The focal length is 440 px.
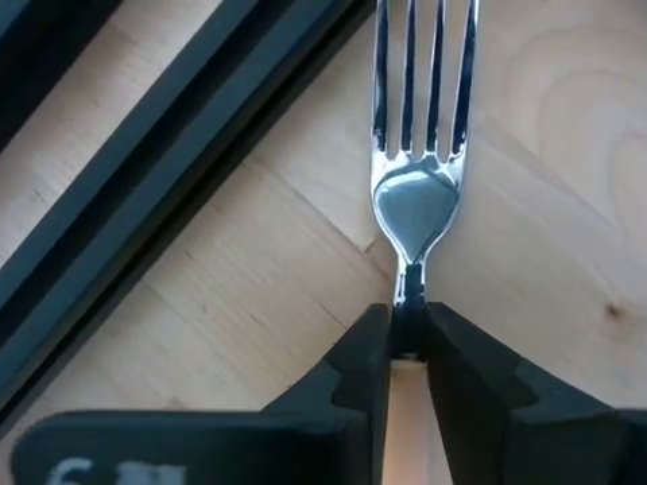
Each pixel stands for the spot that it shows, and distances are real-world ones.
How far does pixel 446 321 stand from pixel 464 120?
0.05 metres

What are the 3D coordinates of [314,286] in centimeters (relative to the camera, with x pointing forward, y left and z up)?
(11.6, 0.2, -1.2)

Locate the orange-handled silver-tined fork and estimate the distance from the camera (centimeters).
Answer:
(417, 205), 10.4 centimeters

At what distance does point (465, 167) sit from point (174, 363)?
94 millimetres

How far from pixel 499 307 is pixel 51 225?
110 millimetres

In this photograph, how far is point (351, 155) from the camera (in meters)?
0.11

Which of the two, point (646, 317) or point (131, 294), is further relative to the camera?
point (131, 294)

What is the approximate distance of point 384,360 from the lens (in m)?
0.08

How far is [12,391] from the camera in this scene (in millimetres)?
117

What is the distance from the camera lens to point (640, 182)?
10.1 centimetres

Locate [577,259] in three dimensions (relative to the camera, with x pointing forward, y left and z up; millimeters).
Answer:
(104, -64, -4)

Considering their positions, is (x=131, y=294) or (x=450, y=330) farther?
(x=131, y=294)

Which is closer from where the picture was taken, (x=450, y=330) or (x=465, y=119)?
(x=450, y=330)

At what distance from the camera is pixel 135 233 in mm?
106

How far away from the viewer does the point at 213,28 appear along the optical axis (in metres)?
0.10

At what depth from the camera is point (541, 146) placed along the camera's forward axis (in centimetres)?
10.5

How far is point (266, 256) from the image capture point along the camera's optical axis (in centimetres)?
11.8

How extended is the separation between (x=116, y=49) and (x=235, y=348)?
8.8 cm
